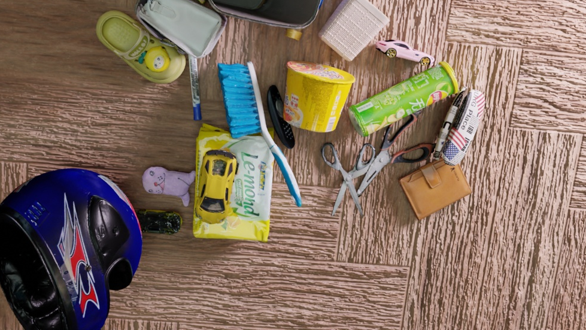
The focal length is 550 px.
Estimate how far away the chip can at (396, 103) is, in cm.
111.3
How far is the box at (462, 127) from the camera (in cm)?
111.3
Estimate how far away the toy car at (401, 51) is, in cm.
110.5
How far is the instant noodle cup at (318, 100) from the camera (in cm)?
107.8
